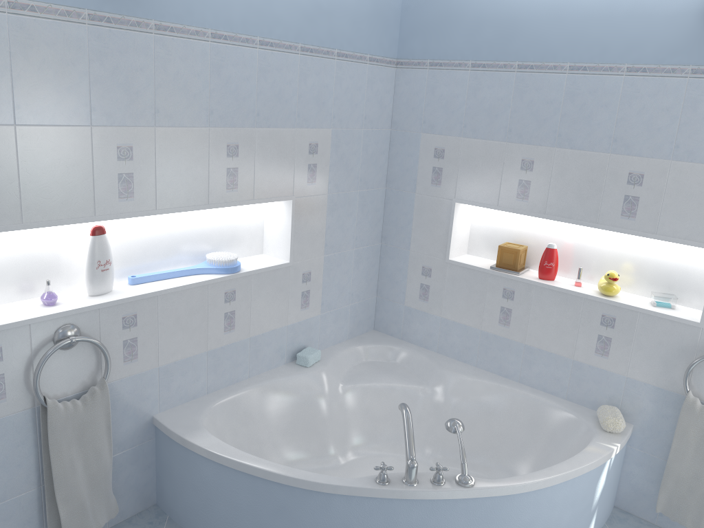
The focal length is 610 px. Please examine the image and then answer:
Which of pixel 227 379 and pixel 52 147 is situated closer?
pixel 52 147

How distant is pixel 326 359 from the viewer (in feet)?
10.9

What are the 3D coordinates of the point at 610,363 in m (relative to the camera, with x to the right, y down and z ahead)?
(1.22, 0.47, 2.87)

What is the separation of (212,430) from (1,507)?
32.6 inches

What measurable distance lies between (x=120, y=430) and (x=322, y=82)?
1818mm

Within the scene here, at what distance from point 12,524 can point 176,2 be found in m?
2.03

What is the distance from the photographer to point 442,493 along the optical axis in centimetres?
227

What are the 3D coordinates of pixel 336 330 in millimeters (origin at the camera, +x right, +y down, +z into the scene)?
(-89, 380, 3494)

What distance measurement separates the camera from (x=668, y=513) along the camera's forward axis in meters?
2.75

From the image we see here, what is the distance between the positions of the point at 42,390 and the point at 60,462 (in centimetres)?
28

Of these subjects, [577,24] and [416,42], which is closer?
[577,24]

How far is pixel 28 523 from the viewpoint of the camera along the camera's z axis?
229 centimetres

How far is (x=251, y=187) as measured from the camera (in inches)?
109

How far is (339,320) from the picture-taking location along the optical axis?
350 centimetres

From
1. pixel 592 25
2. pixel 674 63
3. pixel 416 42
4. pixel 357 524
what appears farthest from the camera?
pixel 416 42

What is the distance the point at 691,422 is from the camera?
2621 millimetres

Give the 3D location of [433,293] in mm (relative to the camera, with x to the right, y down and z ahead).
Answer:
(462, 170, 3457)

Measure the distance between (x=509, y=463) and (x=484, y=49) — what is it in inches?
81.6

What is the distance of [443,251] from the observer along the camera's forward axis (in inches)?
133

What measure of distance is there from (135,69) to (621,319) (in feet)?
7.61

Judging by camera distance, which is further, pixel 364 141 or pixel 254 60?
pixel 364 141

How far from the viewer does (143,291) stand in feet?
8.15

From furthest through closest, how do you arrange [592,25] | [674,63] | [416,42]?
[416,42] → [592,25] → [674,63]
